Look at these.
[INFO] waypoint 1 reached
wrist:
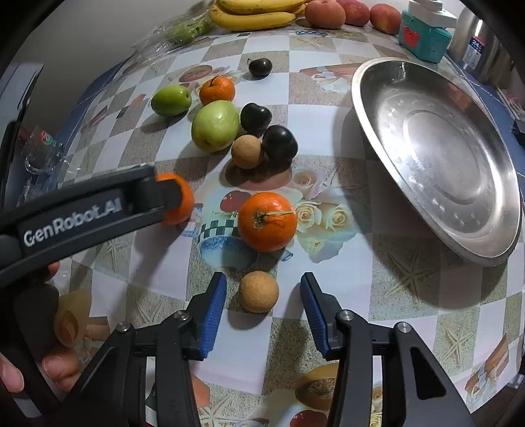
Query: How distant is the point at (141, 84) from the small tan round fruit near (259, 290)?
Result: around 15.0 inches
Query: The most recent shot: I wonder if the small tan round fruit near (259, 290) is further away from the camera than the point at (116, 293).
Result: no
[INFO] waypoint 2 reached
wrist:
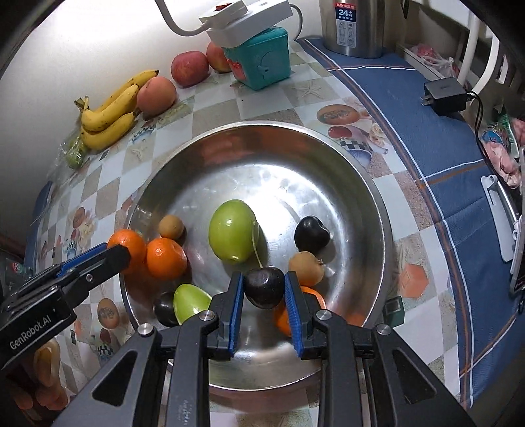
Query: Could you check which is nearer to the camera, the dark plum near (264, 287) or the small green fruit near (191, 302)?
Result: the dark plum
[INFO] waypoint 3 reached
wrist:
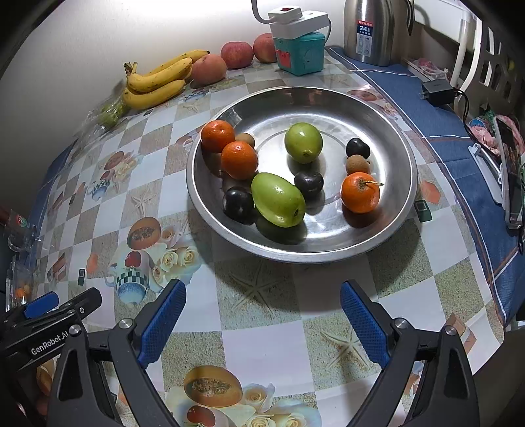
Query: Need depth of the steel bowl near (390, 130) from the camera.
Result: around 6.9 inches
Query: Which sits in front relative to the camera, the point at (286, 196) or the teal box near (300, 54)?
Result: the point at (286, 196)
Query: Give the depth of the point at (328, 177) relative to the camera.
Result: around 7.7 inches
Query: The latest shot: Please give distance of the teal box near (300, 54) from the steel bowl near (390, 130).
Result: around 8.7 inches
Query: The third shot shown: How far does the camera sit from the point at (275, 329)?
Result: around 5.7 inches
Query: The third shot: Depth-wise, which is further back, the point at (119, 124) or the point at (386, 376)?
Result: the point at (119, 124)
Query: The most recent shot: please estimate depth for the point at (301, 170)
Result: around 8.0 inches
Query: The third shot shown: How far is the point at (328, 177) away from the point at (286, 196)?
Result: around 2.7 inches
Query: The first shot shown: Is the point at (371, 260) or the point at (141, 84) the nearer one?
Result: the point at (371, 260)
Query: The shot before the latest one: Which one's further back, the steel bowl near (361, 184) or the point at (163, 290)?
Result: the point at (163, 290)
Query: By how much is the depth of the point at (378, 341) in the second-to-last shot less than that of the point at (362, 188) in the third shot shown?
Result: 3.6 inches
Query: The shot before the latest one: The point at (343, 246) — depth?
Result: around 6.0 inches
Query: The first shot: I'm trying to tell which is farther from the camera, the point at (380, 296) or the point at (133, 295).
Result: the point at (133, 295)
